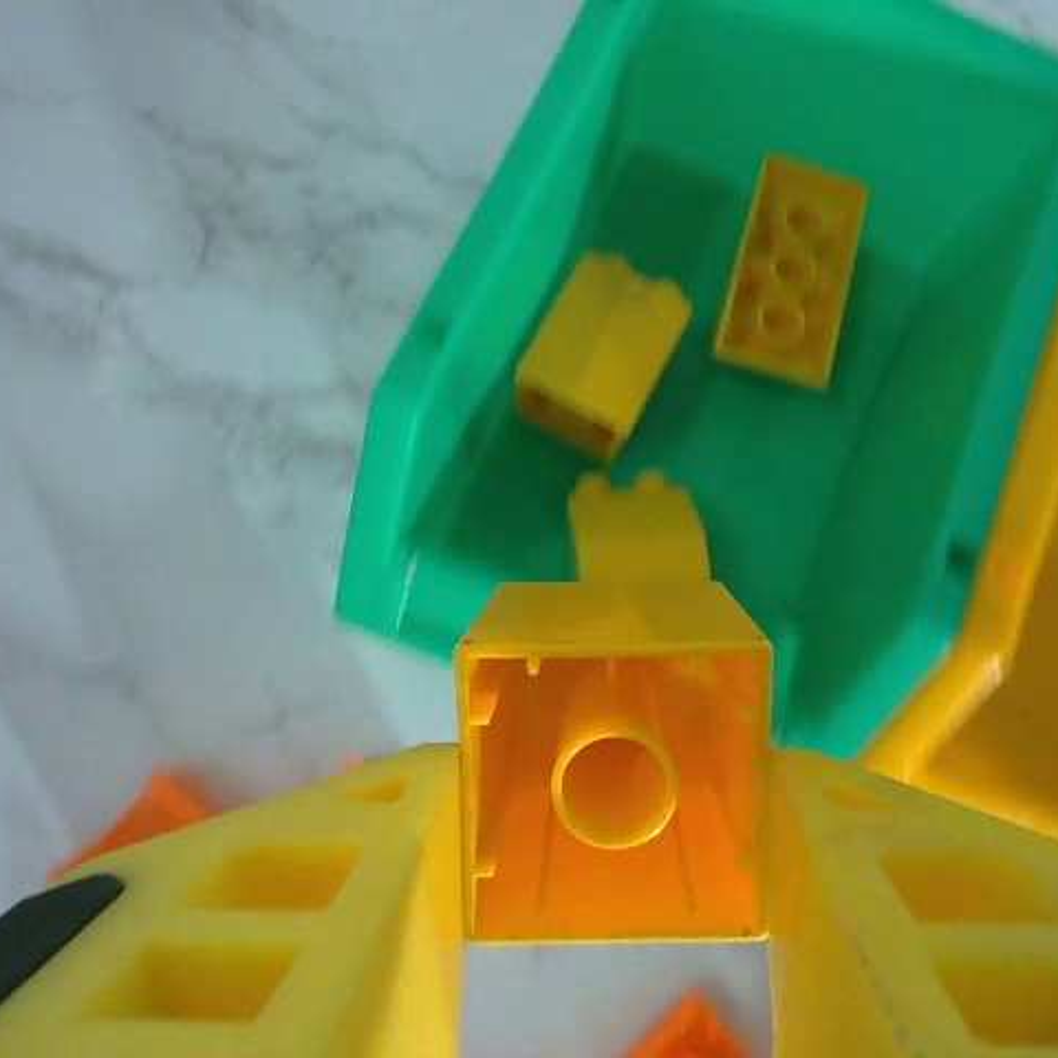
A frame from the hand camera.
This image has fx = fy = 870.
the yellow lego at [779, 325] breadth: 0.032m
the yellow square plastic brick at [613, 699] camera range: 0.090m
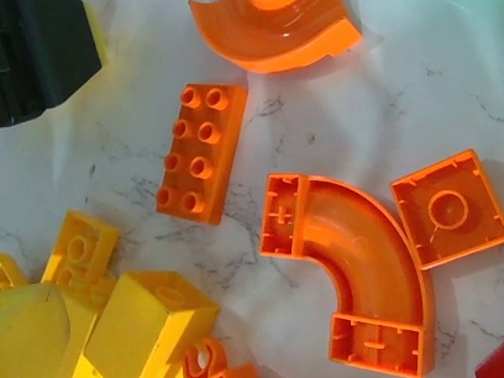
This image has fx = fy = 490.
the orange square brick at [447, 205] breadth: 0.031m
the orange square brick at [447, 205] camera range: 0.165m
